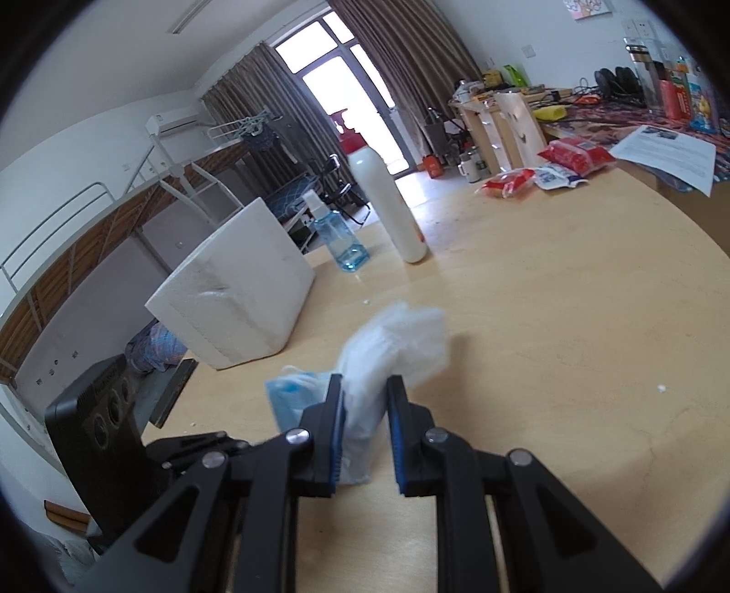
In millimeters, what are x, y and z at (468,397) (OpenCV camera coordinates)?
(69, 59, 174)

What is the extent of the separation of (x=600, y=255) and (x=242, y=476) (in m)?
0.29

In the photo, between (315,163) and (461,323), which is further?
(315,163)

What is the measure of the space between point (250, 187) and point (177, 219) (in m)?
1.39

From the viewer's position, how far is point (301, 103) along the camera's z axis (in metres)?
2.76

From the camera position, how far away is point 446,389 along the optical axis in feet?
0.62

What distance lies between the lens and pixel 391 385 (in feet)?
0.35

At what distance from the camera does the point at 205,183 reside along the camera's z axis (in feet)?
9.16

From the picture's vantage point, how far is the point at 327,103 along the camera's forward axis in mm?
2873

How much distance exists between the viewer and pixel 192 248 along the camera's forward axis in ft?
8.36

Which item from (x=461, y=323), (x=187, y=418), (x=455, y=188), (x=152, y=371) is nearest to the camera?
(x=461, y=323)

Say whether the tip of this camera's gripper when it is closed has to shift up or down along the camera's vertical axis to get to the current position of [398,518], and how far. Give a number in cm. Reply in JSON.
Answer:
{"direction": "down", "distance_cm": 8.9}

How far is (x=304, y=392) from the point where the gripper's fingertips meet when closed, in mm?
43

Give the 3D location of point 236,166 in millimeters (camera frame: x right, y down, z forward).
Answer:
(-1859, -2075, 3341)

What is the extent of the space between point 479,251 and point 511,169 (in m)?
1.40

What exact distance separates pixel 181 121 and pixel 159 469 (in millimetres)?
3996

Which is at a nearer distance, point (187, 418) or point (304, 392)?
point (304, 392)

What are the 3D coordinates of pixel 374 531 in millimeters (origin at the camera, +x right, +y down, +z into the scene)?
(6, 136, 133)

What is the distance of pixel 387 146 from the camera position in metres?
3.20

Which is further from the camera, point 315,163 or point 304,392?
point 315,163

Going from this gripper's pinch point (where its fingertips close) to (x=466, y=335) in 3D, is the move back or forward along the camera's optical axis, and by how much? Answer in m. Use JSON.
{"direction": "forward", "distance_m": 0.084}

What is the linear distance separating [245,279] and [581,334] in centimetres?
33.7

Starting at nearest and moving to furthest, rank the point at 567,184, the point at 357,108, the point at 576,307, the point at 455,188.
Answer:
the point at 576,307 → the point at 567,184 → the point at 455,188 → the point at 357,108

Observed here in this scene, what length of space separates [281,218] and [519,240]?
3024 millimetres

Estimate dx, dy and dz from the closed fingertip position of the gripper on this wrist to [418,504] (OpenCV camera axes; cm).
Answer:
(3.1, 7.9, 0.6)

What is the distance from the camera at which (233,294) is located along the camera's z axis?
0.29 metres

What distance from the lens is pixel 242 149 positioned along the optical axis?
265.3cm
